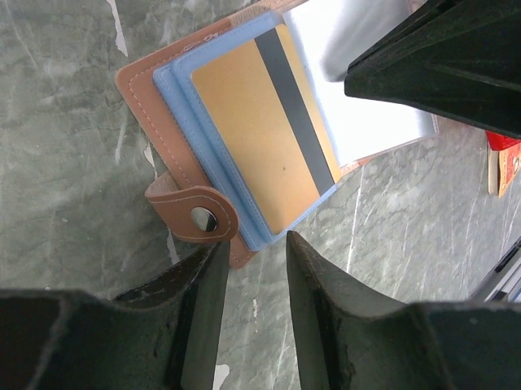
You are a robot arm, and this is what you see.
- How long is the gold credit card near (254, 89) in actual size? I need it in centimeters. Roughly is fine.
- about 9 cm
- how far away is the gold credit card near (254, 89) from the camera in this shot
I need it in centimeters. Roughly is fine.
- about 14 cm
